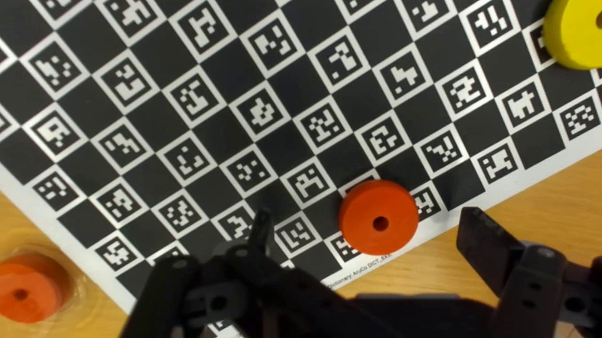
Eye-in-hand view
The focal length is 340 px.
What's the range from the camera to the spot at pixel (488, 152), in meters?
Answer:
From where the picture was taken, the spot at pixel (488, 152) is about 0.161 m away.
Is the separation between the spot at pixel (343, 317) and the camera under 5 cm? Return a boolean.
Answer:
false
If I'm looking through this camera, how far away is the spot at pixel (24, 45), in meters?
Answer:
The spot at pixel (24, 45) lies at roughly 0.139 m from the camera.
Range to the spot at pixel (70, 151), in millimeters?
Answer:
From the viewpoint of this photo, the spot at pixel (70, 151) is 154 mm away.
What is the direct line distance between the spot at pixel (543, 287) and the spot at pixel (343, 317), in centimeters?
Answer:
Measured point to point, the spot at pixel (543, 287) and the spot at pixel (343, 317) are 5.5 cm apart.
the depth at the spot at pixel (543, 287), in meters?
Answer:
From where the picture was taken, the spot at pixel (543, 287) is about 0.091 m away.
